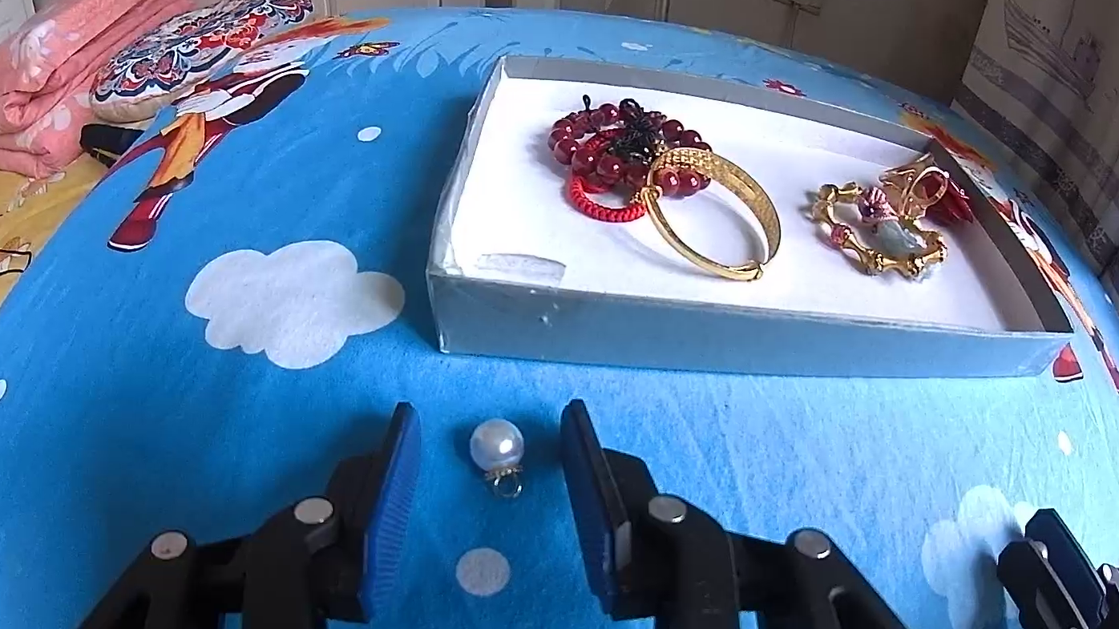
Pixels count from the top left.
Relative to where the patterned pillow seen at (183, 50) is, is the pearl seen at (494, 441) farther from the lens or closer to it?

closer

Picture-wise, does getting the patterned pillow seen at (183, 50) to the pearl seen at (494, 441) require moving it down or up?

down

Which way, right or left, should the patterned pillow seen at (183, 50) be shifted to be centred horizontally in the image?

right

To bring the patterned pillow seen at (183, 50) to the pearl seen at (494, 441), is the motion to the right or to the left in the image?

right

